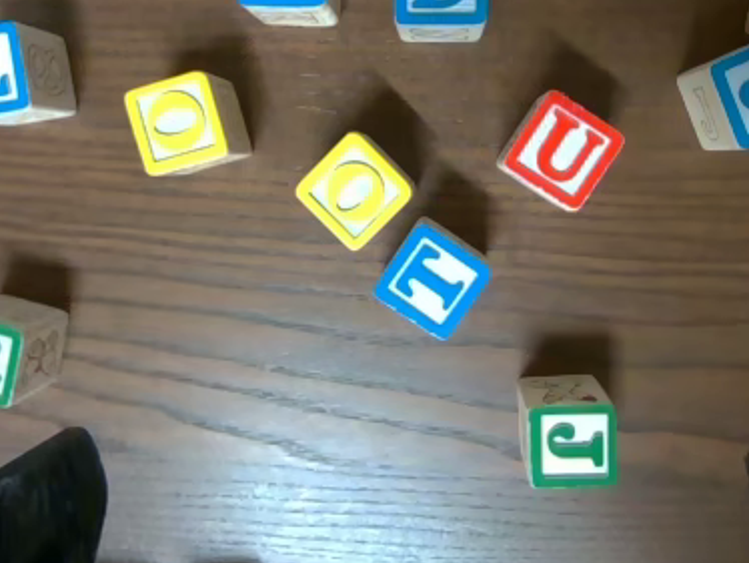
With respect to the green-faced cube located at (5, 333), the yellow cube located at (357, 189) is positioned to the right in the frame.
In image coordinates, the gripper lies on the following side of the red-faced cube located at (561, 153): left.
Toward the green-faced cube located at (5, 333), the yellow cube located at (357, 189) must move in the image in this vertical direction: down.
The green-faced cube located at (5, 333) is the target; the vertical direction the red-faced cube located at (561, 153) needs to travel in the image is down.
